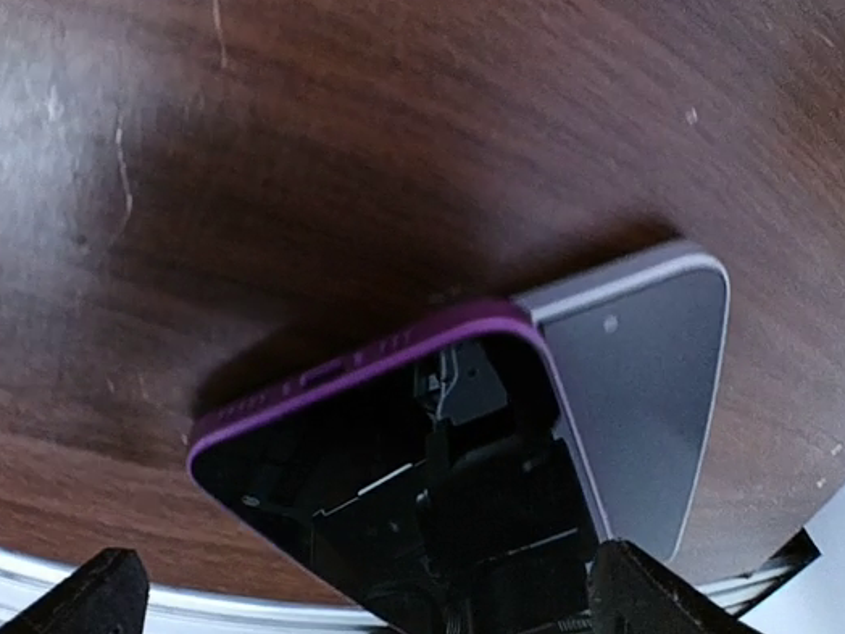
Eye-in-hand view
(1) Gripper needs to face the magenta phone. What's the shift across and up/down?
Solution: Right by 0.3 inches / up by 0.6 inches
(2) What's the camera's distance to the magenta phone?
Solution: ~4.0 inches
